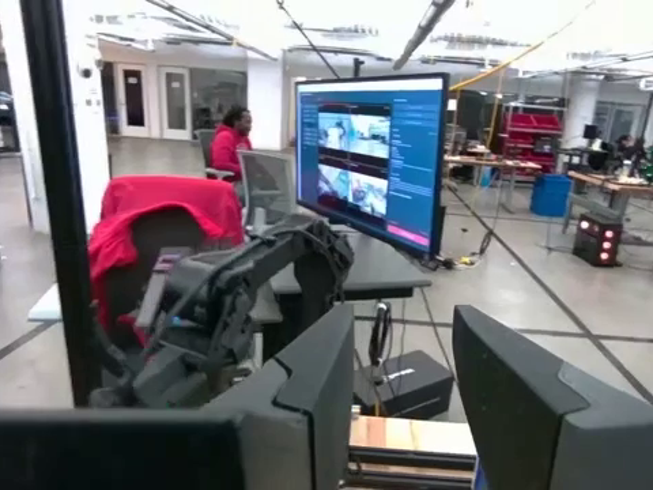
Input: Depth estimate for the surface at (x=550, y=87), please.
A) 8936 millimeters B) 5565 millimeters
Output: B) 5565 millimeters
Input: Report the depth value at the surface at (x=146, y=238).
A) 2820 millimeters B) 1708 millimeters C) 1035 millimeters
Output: B) 1708 millimeters
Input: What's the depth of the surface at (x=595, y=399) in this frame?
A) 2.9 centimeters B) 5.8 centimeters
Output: B) 5.8 centimeters
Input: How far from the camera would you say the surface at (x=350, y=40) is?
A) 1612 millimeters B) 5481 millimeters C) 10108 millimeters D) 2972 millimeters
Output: B) 5481 millimeters
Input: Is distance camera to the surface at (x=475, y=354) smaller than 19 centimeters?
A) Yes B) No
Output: A) Yes
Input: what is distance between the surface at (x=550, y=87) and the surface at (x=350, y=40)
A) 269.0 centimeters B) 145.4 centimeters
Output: A) 269.0 centimeters
